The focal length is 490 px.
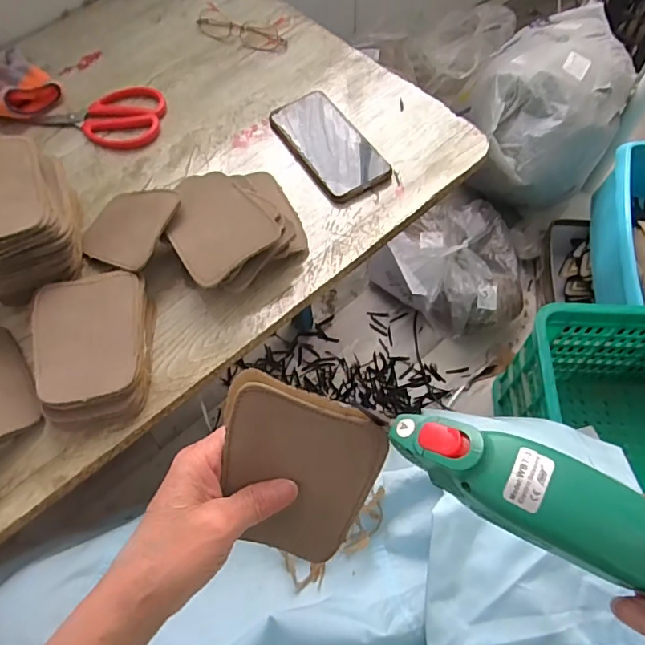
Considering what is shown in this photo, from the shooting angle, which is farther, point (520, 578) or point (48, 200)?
point (48, 200)

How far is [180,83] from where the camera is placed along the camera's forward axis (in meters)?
0.641

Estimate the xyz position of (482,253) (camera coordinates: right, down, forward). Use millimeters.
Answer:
(333, -144, 1022)

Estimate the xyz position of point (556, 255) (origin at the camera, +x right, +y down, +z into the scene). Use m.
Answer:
(0.518, -0.148, 1.090)

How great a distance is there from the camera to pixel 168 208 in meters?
0.475

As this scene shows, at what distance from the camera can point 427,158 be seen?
55.4 cm

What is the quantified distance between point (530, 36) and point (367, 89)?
0.593 m

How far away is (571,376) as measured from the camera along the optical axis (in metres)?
0.946

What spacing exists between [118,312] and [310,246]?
19.5 cm

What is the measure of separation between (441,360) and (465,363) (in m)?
0.049

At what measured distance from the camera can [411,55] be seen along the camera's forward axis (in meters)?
1.186

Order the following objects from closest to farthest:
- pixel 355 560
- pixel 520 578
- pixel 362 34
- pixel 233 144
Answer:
1. pixel 520 578
2. pixel 355 560
3. pixel 233 144
4. pixel 362 34

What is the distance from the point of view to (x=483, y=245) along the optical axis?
102.6cm

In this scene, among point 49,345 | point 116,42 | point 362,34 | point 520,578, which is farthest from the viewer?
point 362,34

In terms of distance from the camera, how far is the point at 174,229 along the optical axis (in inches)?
18.39

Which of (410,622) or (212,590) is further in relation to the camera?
(212,590)

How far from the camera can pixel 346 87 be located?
61.7 cm

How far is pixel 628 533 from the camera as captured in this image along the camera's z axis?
21.4cm

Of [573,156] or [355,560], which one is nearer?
[355,560]

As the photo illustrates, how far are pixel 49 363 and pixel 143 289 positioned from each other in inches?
3.92

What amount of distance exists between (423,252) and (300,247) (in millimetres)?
507

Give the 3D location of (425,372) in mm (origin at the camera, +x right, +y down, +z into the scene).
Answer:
(211, 103, 1008)

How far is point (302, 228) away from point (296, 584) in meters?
0.345
